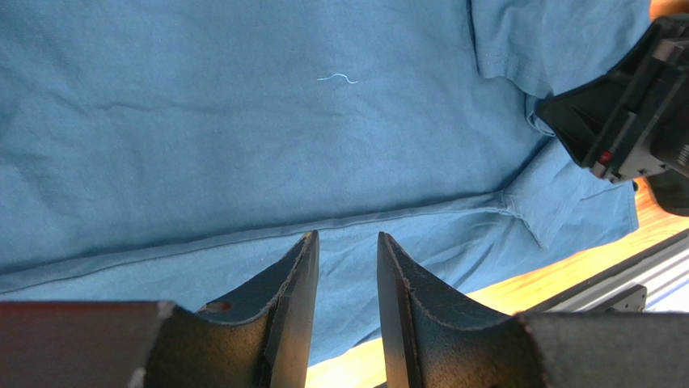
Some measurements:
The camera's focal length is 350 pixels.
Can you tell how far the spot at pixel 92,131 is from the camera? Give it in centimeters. 18.8 centimeters
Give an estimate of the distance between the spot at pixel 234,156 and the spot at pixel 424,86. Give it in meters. 0.154 meters
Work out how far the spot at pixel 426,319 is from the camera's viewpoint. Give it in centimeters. 6.3 centimeters
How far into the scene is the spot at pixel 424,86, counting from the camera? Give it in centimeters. 27.2 centimeters
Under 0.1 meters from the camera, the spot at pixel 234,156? no
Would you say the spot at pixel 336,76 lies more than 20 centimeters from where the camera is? yes
